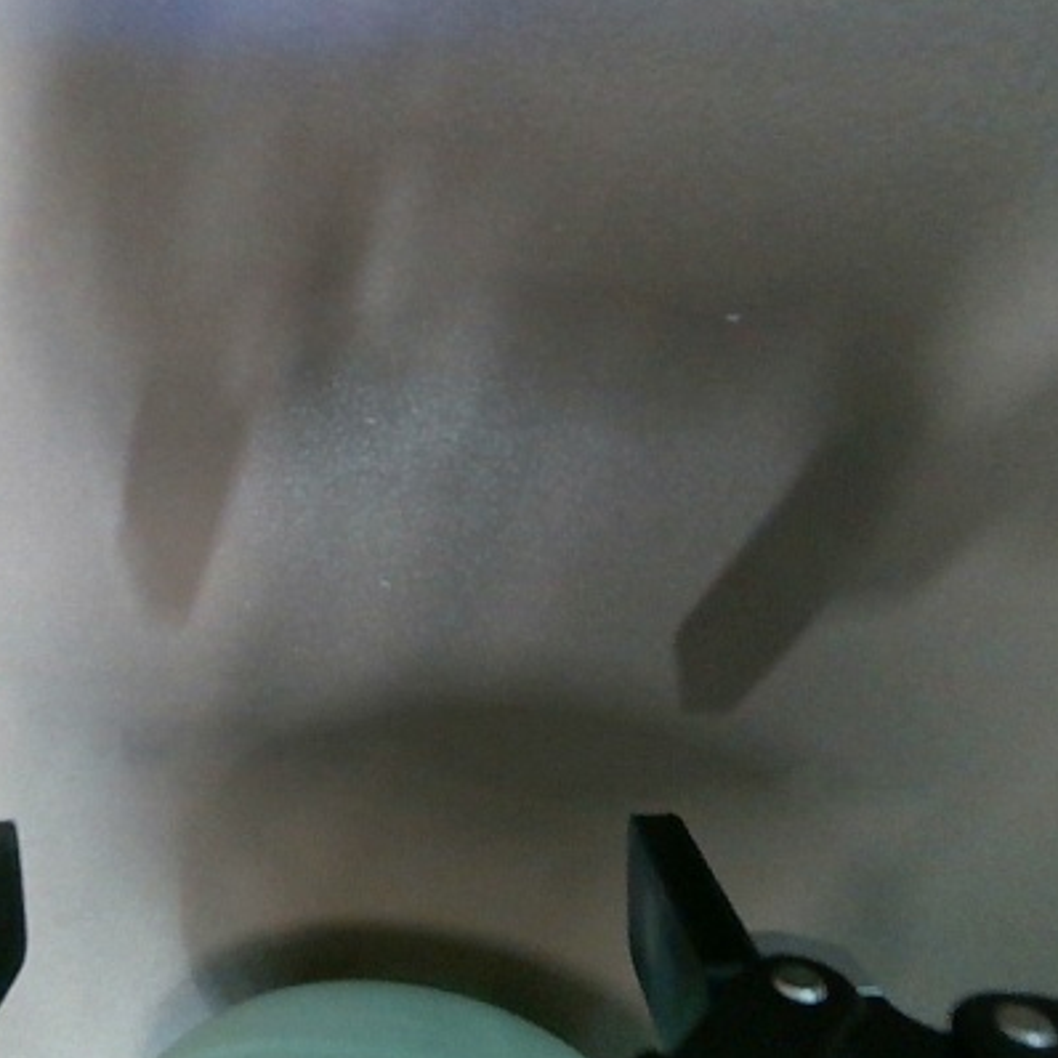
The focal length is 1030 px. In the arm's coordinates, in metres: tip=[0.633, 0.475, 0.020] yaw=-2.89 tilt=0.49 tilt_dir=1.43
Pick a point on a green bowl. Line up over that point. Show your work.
Green bowl: at (368, 1040)
Going straight down, the gripper lands at: (356, 739)
Error right in the image ≈ 0.007 m
Error up in the image ≈ -0.048 m
Image right, in the arm's axes = (cos(yaw), sin(yaw)) = (cos(-2.89), sin(-2.89)) = (-0.969, -0.249)
Image up, in the arm's axes = (-sin(yaw), cos(yaw)) = (0.249, -0.969)
Move = error right * image right + error up * image up = 0.007 * (-0.969, -0.249) + (-0.048) * (0.249, -0.969) = (-0.019, 0.045) m
Goal = tip + move = (0.633, 0.475) + (-0.019, 0.045) = (0.614, 0.520) m
Distance to move = sqrt((-0.019)^2 + 0.045^2) = 0.049 m
Lined up to begin with (within 0.02 m)? 0.049 >= 0.02, so no
